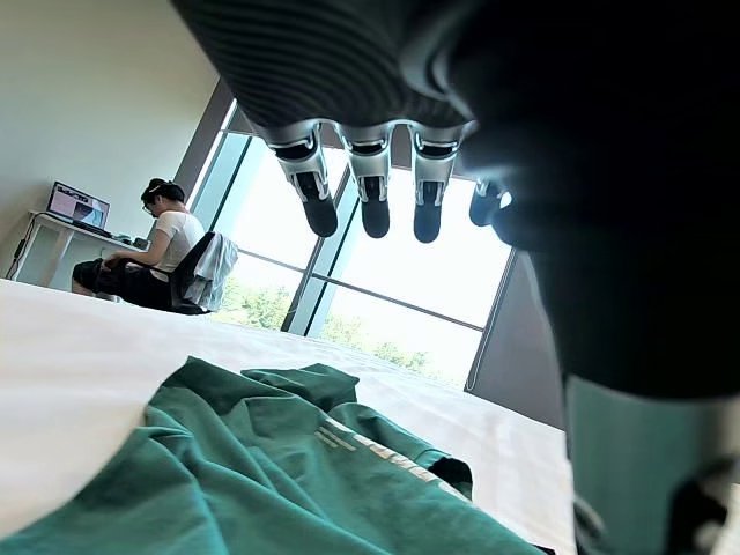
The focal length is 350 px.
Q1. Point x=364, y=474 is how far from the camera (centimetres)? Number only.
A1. 26.1

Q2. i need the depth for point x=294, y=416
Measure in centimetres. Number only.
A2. 31.9

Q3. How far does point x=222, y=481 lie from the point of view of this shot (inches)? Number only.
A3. 7.5

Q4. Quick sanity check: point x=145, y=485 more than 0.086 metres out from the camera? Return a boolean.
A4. True

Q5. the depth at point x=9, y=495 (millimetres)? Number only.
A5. 147

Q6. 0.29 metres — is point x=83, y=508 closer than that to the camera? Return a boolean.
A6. True

